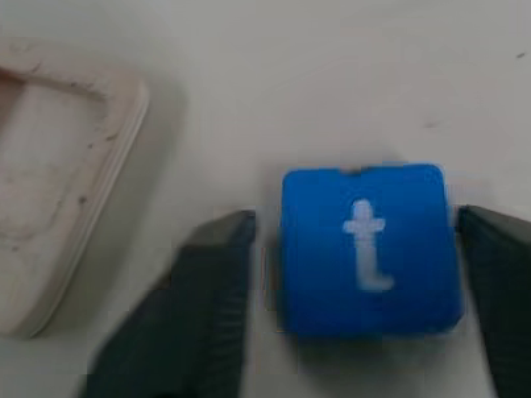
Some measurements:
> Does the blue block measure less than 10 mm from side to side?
nope
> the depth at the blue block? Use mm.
97 mm
